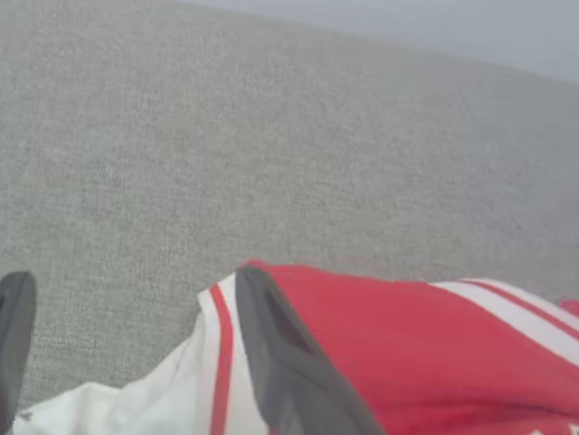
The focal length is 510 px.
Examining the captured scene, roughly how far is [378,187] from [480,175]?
0.071 m

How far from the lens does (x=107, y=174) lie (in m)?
0.228

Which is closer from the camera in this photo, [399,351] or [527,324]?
[399,351]

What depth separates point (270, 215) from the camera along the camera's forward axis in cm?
24.5

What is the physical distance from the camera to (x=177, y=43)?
32.2 cm

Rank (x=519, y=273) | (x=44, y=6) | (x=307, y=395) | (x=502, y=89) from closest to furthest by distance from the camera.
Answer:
1. (x=307, y=395)
2. (x=519, y=273)
3. (x=44, y=6)
4. (x=502, y=89)

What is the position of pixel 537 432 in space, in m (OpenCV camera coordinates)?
(0.065, 0.058, 0.149)

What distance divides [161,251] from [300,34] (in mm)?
227

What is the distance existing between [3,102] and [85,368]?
0.503 feet

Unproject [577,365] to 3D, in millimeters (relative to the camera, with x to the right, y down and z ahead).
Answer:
(96, 50, 193)

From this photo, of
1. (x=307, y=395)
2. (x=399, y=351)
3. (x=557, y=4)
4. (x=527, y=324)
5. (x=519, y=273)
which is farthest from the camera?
(x=557, y=4)

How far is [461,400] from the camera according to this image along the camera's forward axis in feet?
0.520

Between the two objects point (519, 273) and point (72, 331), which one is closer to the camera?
point (72, 331)

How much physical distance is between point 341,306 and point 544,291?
0.141 m

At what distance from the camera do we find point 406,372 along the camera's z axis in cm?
15.8

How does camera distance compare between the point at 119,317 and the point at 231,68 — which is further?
the point at 231,68

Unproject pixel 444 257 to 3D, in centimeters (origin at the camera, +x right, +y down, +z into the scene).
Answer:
(7.1, 2.0, 26.3)

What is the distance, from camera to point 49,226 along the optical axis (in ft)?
0.653

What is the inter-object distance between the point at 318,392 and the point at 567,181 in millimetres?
312

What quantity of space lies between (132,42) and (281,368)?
283 mm

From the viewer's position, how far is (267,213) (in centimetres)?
24.4

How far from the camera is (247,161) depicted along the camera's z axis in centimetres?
26.3

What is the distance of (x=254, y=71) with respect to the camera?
1.062 ft
